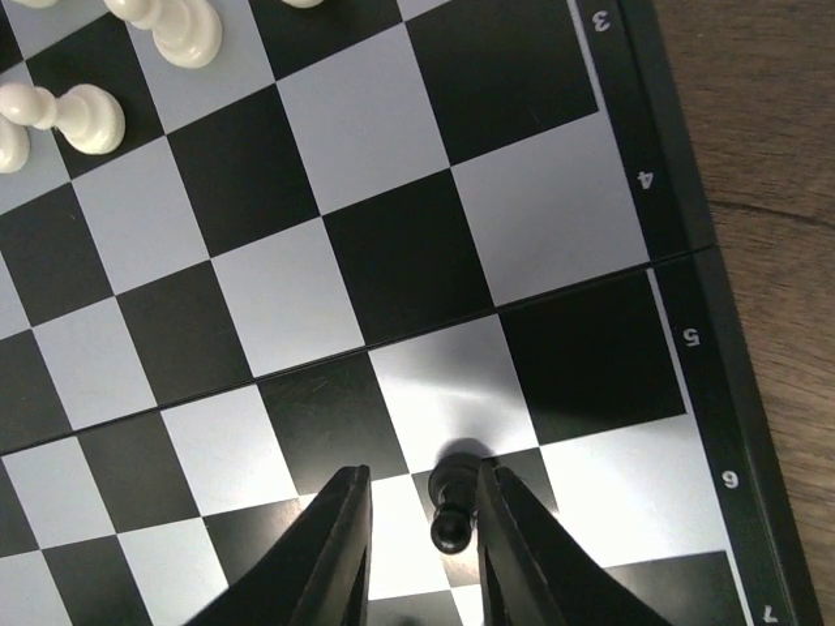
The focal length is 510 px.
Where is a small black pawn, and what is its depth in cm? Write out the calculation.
Pixel: (453, 479)
Edges: (445, 553), (456, 453)
Span in the image = √((456 - 445)² + (553 - 453)²) = 101 px
Real span ≈ 2.2 cm
Depth = focal length · real span / span in the image = 510 · 2.2 / 101 = 11.1 cm
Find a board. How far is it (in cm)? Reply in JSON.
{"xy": [381, 240], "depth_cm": 11.5}
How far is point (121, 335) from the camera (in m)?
0.136
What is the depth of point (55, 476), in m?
0.151
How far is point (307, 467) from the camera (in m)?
0.129
